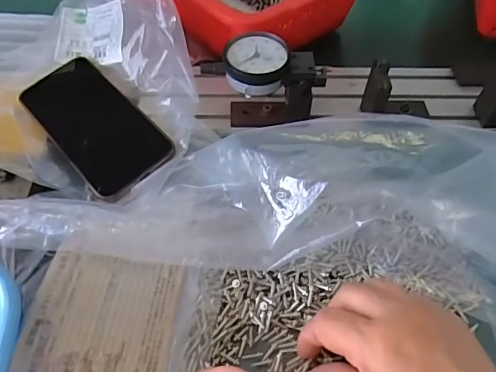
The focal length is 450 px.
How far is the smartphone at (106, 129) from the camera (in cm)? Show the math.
Edge pixels: (54, 69), (143, 180)
True span across the view ≈ 12.9 cm
Apparent span = √((143 - 54)² + (180 - 69)²) = 142 px
Distance = focal length · true span / apparent span = 450 · 12.9 / 142 = 40.9 cm
